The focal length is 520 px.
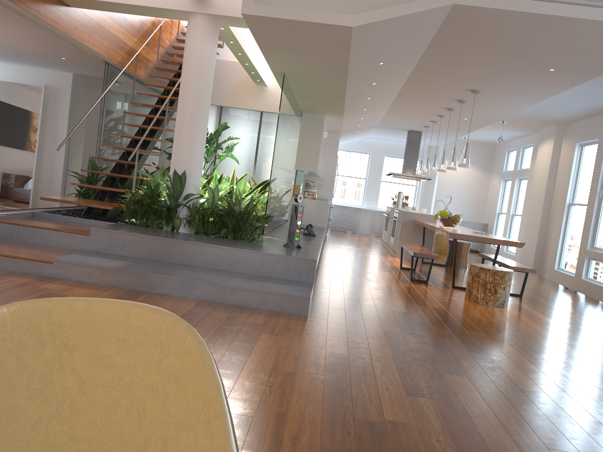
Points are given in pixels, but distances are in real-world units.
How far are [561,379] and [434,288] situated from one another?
9.78 ft

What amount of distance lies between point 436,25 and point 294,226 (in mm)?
2271

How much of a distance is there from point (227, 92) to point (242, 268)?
18.4ft

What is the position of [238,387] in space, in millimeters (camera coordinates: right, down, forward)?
(-303, 775, 2502)

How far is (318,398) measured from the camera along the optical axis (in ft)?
8.20

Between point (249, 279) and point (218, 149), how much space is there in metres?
5.66

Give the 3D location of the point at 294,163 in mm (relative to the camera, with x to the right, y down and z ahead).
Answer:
(-124, -1059, 8819)

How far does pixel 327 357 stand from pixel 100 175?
16.9ft

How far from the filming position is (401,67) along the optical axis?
5.87 meters

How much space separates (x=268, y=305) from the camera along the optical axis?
4.11 m

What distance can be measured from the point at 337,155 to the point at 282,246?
6.33 metres

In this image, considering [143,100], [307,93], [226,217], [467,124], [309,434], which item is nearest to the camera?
[309,434]

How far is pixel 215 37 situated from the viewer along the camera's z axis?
5.32 meters

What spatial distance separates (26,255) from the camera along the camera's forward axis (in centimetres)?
430

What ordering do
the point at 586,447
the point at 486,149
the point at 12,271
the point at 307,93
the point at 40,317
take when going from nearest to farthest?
the point at 40,317, the point at 586,447, the point at 12,271, the point at 307,93, the point at 486,149

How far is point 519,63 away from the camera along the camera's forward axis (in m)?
5.28

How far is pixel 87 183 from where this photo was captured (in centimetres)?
635

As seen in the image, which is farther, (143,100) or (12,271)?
(143,100)

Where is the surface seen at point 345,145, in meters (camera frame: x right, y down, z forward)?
(1.18, -2.16, 13.90)

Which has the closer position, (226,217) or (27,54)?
(226,217)

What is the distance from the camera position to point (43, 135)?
8.71 m

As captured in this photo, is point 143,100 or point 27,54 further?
point 143,100

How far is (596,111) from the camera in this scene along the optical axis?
25.5ft
